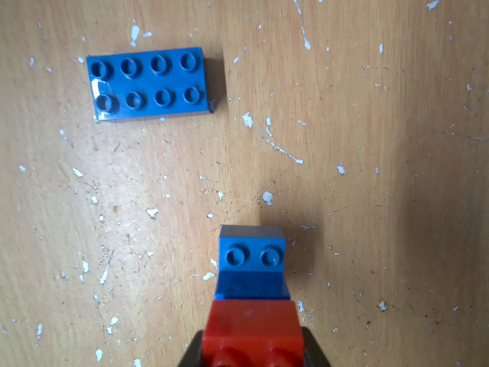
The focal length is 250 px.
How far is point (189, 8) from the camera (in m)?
0.151
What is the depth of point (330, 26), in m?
0.154
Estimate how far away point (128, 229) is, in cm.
17.4
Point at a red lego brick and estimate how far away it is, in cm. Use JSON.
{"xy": [252, 336], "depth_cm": 7.6}
